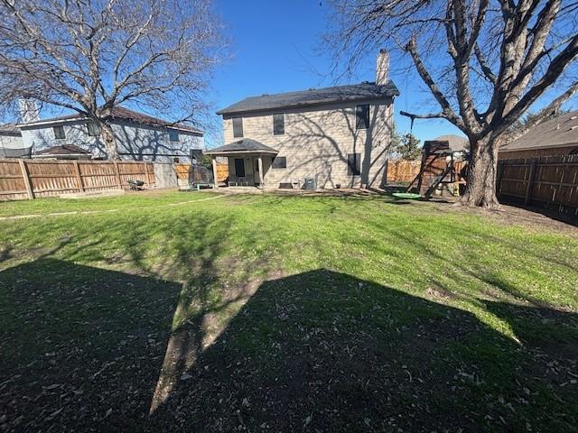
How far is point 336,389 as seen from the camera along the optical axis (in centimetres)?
208

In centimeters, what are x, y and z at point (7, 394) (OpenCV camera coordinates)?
(-225, 143, 203)

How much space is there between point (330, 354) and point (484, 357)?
4.68 ft

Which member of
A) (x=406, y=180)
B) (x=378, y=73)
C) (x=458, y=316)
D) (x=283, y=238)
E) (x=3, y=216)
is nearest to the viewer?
(x=458, y=316)

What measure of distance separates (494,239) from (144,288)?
23.5 feet

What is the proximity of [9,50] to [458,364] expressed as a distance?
74.6ft

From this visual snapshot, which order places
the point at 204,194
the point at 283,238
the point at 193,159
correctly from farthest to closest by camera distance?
the point at 193,159 > the point at 204,194 > the point at 283,238

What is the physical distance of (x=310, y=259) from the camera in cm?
474

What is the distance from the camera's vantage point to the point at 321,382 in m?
2.15

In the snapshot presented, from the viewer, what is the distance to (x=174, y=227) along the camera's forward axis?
270 inches

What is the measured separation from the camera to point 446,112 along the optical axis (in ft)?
31.9

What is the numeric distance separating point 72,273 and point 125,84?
18.9 metres

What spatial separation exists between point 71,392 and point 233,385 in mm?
1296

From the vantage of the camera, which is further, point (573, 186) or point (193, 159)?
point (193, 159)

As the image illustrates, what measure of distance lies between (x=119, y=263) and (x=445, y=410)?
17.1 feet

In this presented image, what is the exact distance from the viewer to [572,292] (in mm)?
3566

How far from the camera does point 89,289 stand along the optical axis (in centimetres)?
381

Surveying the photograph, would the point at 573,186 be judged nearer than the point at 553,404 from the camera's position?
No

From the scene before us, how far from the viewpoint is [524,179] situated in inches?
409

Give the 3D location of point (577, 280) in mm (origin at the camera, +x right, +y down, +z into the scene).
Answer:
(4460, 984, 3922)

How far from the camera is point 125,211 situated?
8766 millimetres

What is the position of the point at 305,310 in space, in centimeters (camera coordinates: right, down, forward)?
(21, 117, 315)

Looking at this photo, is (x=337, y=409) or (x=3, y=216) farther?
(x=3, y=216)
